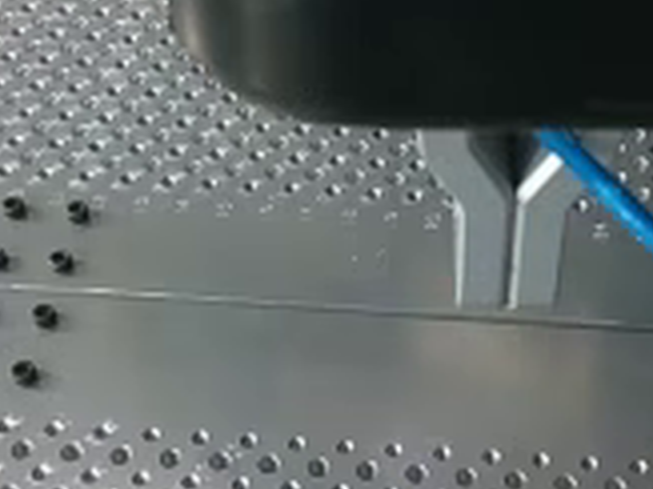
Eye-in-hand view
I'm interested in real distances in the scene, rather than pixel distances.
How far is pixel (646, 442) away from pixel (298, 130)?
About 23.7 cm
What depth would a depth sensor at the camera report for pixel (426, 398)?
About 51.2 cm
I want the depth gap: how far behind pixel (646, 442) is pixel (298, 130)?
About 12.4 cm
Tell me the distance between the camera and pixel (82, 298).
About 55.3 cm
depth from camera for pixel (62, 230)
About 57.9 cm
